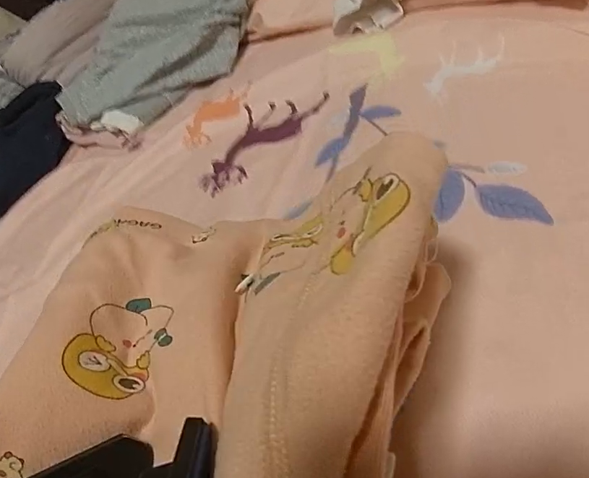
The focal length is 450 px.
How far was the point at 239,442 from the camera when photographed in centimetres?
8.5

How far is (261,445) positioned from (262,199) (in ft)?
0.731

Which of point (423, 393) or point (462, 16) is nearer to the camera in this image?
point (423, 393)

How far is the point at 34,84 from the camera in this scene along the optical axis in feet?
1.874

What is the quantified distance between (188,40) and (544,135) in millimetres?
432

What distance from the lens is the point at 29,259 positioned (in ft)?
1.311

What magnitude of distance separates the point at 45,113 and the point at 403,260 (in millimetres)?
626

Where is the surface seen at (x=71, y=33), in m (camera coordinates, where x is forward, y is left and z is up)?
(0.755, 0.432, 0.441)

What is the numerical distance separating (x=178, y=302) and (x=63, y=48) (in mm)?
826

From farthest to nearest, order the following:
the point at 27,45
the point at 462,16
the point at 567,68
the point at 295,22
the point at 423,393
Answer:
the point at 27,45 > the point at 295,22 > the point at 462,16 > the point at 567,68 > the point at 423,393

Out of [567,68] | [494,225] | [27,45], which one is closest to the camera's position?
[494,225]

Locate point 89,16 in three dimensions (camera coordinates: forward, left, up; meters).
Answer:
(0.781, 0.407, 0.490)

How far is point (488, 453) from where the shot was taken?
128mm

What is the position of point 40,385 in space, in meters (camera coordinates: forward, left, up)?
(0.133, 0.090, -0.049)

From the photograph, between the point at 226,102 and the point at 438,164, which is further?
the point at 226,102

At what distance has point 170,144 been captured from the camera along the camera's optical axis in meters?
0.410

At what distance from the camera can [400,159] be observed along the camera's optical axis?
0.138m

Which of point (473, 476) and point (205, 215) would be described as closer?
point (473, 476)

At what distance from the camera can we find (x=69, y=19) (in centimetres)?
75.7

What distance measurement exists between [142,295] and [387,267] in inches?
4.54

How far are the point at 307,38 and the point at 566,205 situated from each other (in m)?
0.382

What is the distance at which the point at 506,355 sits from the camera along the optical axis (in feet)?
0.495

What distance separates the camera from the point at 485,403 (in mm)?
141
